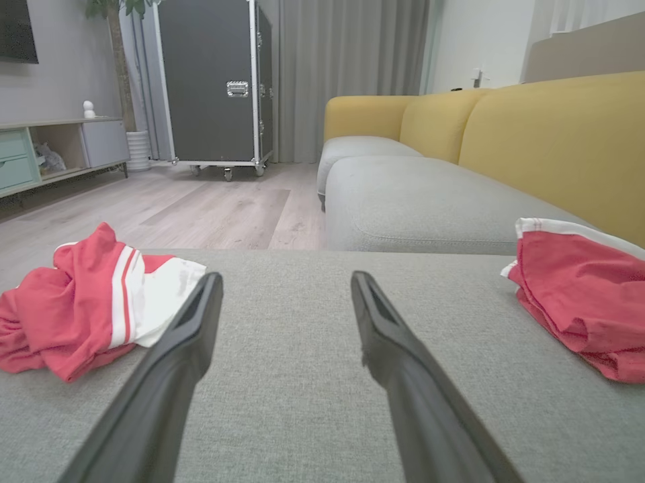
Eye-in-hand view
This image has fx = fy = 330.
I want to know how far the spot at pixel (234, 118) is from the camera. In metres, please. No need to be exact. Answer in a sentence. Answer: The depth of the spot at pixel (234, 118) is 2.48 m.
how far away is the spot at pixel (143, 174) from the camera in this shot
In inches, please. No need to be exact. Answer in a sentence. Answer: Relative to the camera, the spot at pixel (143, 174) sits at a depth of 111 in.
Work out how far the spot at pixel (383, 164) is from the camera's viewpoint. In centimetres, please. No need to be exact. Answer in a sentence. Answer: From the lens, the spot at pixel (383, 164) is about 129 cm away.
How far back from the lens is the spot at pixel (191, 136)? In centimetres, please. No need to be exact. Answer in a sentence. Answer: The z-distance from the camera to the spot at pixel (191, 136) is 250 cm.
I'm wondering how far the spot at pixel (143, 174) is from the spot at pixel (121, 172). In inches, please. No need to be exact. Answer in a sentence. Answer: distance from the spot at pixel (121, 172) to the spot at pixel (143, 174) is roughly 10 in
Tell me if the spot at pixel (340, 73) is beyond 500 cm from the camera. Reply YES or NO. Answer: NO
